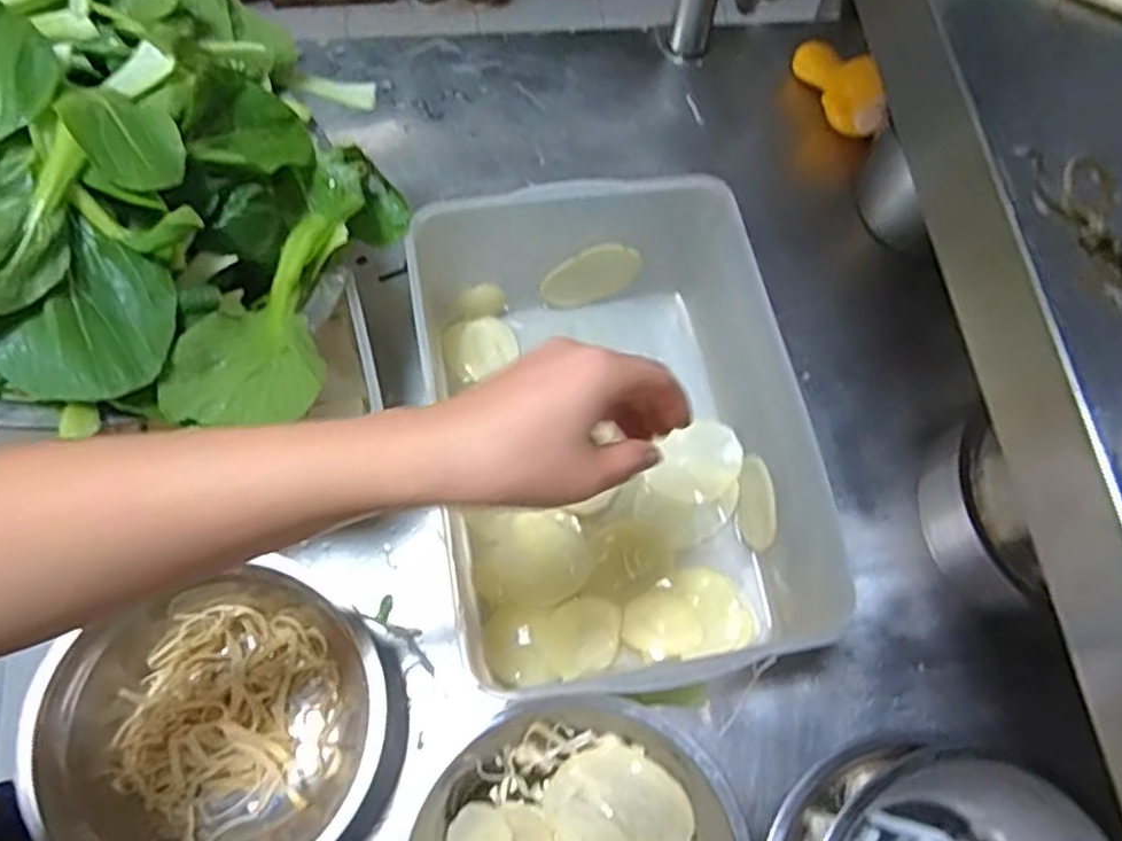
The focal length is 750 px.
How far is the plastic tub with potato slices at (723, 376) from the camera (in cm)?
49.7
